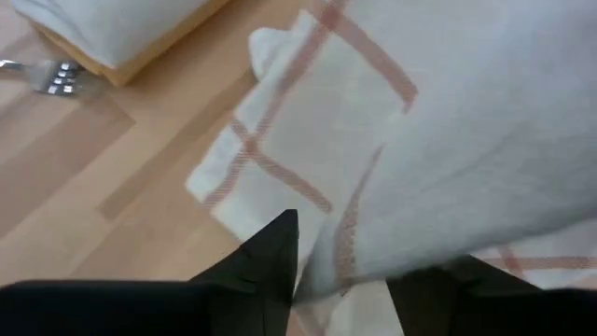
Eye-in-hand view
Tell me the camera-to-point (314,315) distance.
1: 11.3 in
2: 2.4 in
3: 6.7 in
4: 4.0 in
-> 3
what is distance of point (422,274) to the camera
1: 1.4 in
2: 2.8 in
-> 2
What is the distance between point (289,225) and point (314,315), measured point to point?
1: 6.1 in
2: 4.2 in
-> 2
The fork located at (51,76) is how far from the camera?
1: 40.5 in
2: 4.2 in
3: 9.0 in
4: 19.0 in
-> 3
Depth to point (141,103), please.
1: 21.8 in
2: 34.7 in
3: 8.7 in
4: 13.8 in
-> 3
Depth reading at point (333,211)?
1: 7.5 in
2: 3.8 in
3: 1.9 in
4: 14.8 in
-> 1
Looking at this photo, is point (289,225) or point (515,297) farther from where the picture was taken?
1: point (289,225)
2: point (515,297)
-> 1
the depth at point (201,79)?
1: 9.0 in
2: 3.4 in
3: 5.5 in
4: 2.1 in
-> 1
